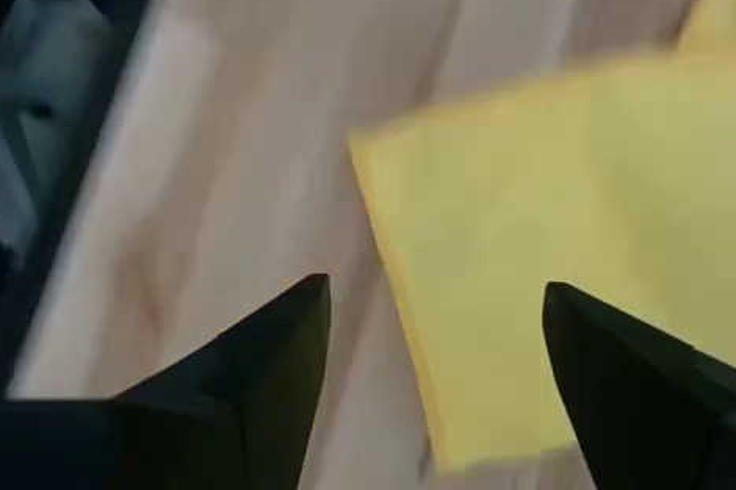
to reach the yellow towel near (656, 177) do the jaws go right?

Yes.

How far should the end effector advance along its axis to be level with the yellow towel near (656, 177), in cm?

10.8

